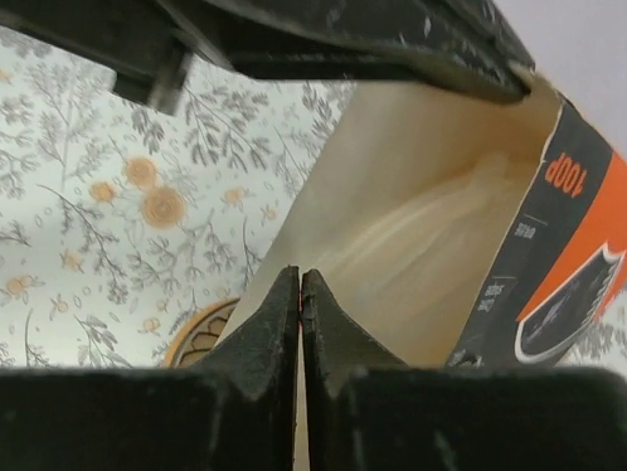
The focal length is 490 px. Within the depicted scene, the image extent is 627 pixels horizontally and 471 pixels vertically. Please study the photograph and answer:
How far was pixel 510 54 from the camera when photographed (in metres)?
0.121

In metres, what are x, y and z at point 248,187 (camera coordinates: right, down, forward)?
(-0.064, -0.048, 0.485)

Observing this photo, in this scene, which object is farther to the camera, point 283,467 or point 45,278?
point 45,278

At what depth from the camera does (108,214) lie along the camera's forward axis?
1.456ft

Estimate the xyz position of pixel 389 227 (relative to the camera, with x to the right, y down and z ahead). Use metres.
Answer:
(0.032, -0.004, 0.208)

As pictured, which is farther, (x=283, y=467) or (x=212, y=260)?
(x=212, y=260)

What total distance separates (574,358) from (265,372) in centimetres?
56.8

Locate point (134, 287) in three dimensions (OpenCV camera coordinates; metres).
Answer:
(-0.160, 0.046, 0.437)

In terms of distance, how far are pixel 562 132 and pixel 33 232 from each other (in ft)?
1.406

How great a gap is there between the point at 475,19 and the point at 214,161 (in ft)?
1.302

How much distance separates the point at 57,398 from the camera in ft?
0.109

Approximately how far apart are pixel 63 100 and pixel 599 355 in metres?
0.624

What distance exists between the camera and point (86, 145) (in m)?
0.450

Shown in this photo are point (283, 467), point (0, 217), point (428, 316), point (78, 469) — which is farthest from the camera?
point (0, 217)

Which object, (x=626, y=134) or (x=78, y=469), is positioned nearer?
(x=78, y=469)

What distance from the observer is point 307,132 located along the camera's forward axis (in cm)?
51.6

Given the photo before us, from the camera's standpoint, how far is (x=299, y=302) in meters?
0.116

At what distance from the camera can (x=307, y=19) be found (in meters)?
0.078

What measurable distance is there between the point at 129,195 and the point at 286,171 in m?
0.153

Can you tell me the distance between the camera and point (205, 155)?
18.91 inches

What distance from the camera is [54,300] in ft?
1.370

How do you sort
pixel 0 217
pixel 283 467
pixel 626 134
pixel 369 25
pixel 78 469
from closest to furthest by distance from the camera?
1. pixel 78 469
2. pixel 283 467
3. pixel 369 25
4. pixel 0 217
5. pixel 626 134

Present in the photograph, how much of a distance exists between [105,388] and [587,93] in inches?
25.35
